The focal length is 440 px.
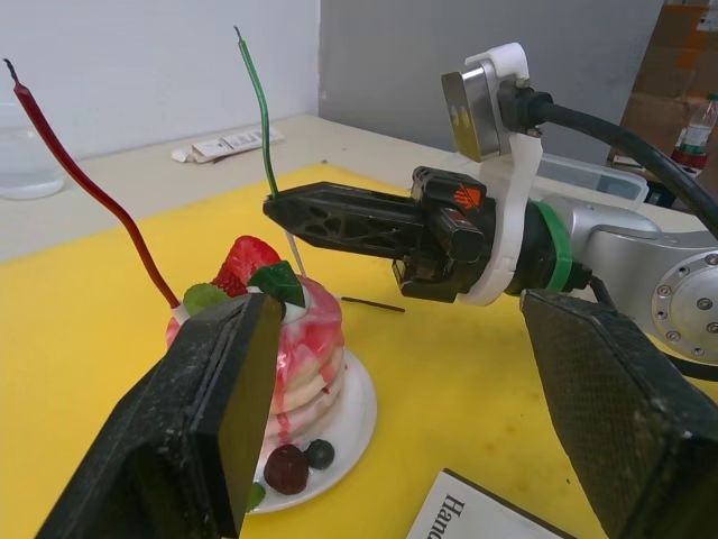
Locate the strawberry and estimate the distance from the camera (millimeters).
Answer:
[246, 259], 217 millimeters

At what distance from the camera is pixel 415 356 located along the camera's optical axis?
0.283 metres

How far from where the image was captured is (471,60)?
17.3 centimetres

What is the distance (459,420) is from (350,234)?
0.398ft

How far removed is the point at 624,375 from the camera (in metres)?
0.064

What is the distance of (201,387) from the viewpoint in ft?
0.204

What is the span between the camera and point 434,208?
0.203 meters

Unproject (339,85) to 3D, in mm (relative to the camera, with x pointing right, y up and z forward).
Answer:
(-43, 377, 892)

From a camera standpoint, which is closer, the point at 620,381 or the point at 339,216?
the point at 620,381

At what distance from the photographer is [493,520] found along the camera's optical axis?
194 millimetres

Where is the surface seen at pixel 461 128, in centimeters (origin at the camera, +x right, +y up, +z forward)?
(4.4, 6.3, 19.2)

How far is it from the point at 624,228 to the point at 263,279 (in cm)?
17.4

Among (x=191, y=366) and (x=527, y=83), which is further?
(x=527, y=83)

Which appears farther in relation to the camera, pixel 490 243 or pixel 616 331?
pixel 490 243

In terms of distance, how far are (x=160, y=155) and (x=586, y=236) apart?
23.87 inches

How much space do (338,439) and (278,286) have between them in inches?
3.25

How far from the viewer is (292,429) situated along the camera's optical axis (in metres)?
0.203

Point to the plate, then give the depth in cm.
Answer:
(356,403), 23.7 cm

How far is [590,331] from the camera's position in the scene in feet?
0.241
